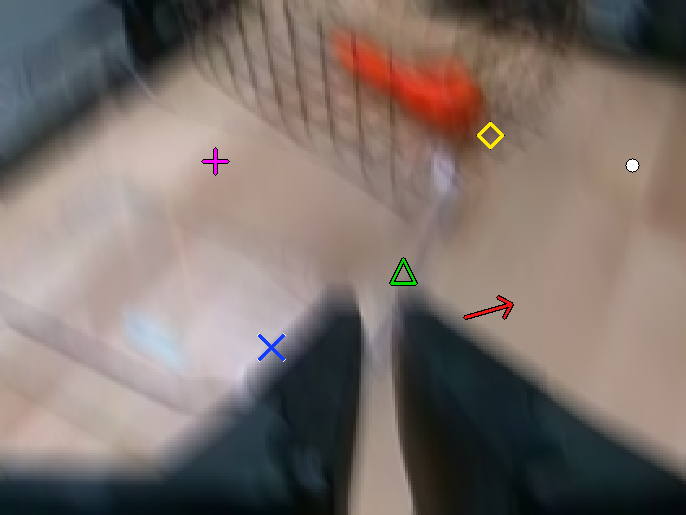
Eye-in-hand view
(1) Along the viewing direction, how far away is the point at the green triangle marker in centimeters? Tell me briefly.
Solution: The point at the green triangle marker sits about 43.2cm away.
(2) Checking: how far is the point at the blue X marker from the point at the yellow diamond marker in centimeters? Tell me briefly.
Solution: Approximately 25.0cm.
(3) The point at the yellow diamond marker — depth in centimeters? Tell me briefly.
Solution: About 52.9cm from the camera.
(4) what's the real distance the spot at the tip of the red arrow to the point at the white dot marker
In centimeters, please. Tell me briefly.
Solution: My estimate is 17.8cm.
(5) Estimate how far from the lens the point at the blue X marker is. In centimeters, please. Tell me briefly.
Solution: That's 38.5cm.
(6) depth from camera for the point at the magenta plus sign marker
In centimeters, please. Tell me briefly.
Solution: 49.2cm, roughly.
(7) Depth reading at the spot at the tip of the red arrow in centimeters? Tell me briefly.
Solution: Around 41.9cm.
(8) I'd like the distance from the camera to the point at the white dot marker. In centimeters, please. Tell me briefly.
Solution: I'd estimate 51.9cm.
